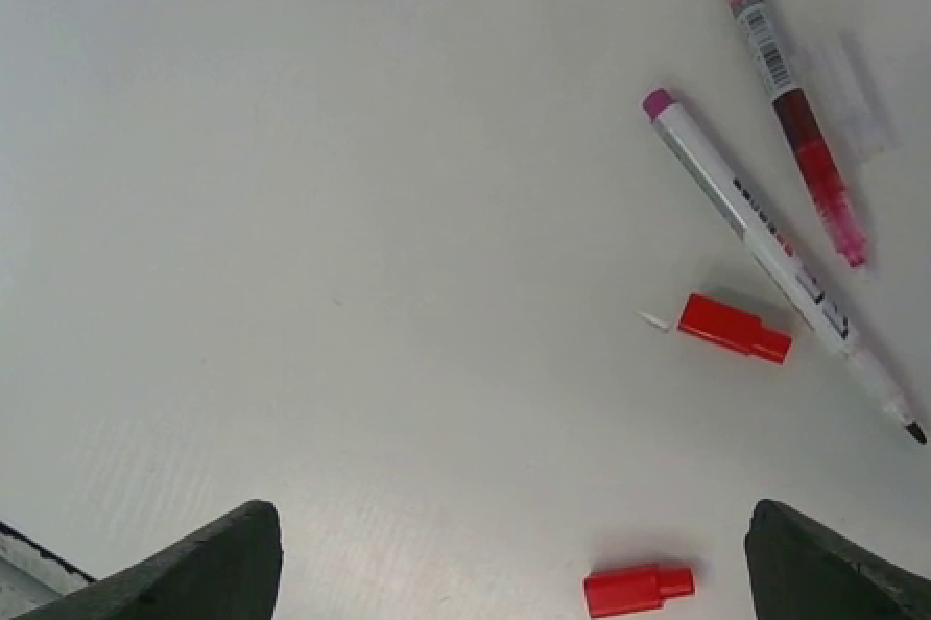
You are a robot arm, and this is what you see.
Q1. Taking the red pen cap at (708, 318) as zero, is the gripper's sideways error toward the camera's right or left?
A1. Left.

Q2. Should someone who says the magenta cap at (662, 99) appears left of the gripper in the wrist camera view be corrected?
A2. Yes.

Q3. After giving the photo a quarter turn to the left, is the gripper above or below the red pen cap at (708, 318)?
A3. Below.

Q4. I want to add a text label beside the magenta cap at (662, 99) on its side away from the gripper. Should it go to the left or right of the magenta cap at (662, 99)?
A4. Right.

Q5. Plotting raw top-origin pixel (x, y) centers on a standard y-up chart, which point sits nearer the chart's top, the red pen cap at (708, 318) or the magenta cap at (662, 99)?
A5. The red pen cap.

